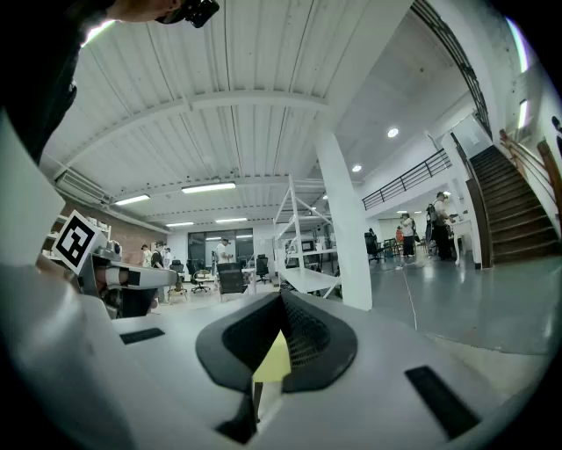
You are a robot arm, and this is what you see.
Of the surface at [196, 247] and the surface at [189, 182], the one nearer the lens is the surface at [189, 182].
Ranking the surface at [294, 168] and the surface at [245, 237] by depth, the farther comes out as the surface at [245, 237].
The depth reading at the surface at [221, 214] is 15.8 ft.
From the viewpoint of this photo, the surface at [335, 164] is 4.9 ft away.
